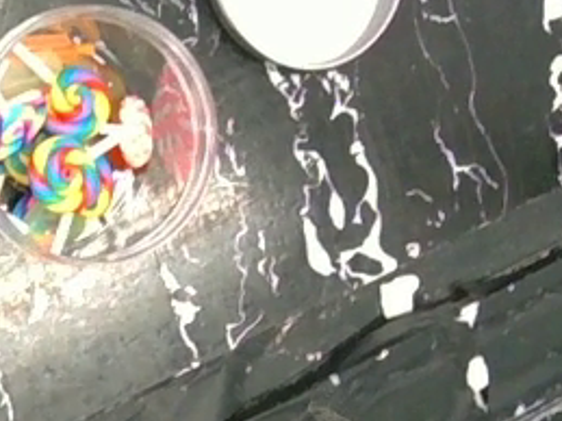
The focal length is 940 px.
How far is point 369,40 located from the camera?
0.402 metres

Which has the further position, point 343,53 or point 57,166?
point 343,53

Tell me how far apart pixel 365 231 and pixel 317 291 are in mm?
33

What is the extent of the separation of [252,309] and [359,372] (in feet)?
0.205

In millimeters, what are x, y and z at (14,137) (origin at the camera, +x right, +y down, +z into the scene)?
(-88, -25, 304)

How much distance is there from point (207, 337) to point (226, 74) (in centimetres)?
10.5

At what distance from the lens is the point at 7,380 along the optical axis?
341mm

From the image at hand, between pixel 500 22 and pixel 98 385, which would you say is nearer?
pixel 98 385

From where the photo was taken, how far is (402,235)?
0.427m

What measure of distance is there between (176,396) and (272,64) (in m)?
0.139

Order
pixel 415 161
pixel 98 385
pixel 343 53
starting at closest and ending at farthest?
pixel 98 385, pixel 343 53, pixel 415 161

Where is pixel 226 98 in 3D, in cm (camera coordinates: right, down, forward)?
(-2.3, -4.4, 38.3)

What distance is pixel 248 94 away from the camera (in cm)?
38.8

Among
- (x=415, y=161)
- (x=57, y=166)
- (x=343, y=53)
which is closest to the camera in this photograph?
(x=57, y=166)

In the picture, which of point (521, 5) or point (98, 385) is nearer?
point (98, 385)

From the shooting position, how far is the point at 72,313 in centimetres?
35.4

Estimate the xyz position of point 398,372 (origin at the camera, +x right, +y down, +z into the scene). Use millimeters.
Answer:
(50, 73, 434)

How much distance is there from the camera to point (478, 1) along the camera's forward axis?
17.32 inches

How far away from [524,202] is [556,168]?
0.073 feet

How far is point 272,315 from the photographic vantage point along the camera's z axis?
39.7 cm

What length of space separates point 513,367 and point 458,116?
12.1cm

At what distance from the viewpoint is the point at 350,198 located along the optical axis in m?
0.413

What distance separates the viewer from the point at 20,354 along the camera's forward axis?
344 millimetres
